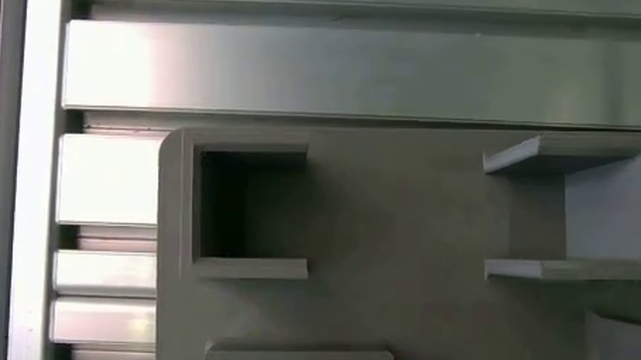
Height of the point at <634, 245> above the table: 4.0 cm
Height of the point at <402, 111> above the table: 0.0 cm
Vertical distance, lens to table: 18.9 cm
